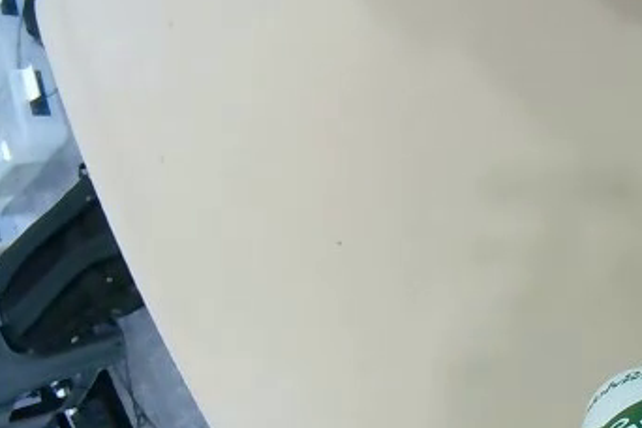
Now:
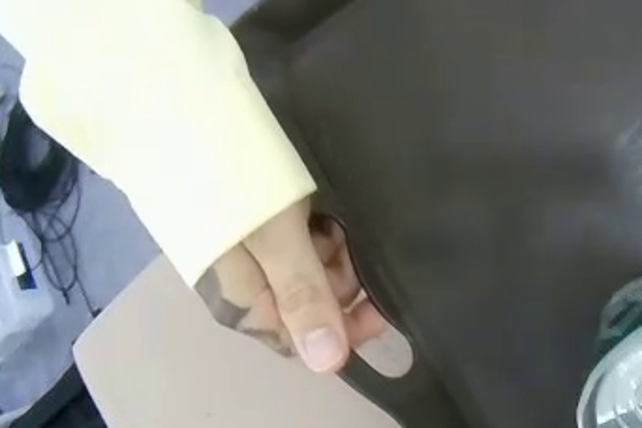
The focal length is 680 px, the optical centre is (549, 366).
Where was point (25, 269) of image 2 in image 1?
[40, 94]
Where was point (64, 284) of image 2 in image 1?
hidden
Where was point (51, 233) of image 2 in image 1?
hidden
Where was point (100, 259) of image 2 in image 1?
hidden
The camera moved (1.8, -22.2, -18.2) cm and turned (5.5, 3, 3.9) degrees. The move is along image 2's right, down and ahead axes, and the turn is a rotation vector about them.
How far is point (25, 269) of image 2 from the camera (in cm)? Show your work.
In image 1: (40, 94)
Lens distortion: too large to triangulate
Depth: about 152.0 cm
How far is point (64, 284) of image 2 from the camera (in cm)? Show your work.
In image 1: hidden, so can't triangulate
Depth: about 159.4 cm
